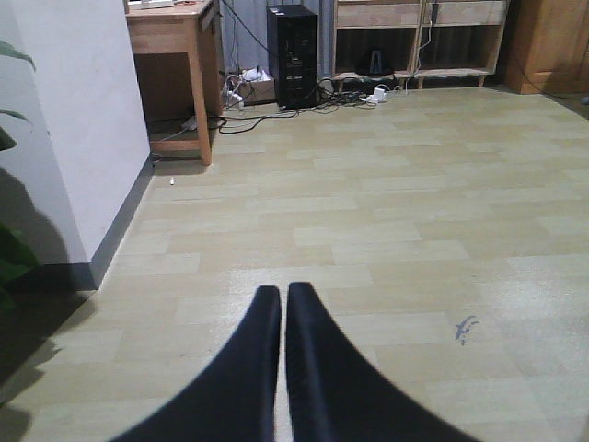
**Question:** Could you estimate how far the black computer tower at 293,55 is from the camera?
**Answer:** 2.87 m

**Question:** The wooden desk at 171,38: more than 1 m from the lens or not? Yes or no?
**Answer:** Yes

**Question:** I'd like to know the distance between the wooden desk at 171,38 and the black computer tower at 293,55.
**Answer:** 1.03 m

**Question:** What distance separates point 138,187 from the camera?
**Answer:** 2.01 m

